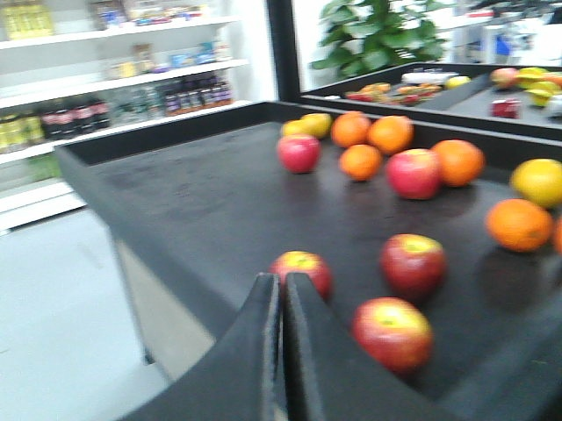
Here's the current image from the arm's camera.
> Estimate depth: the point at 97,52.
About 9.5 feet
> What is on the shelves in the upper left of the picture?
Rows of bottles, jars and other packaged goods are on the shelves.
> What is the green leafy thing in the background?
It is a plant.
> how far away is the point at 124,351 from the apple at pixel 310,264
About 4.0 feet
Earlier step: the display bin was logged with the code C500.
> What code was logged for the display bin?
C500
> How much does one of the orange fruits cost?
Can't tell from the photo.
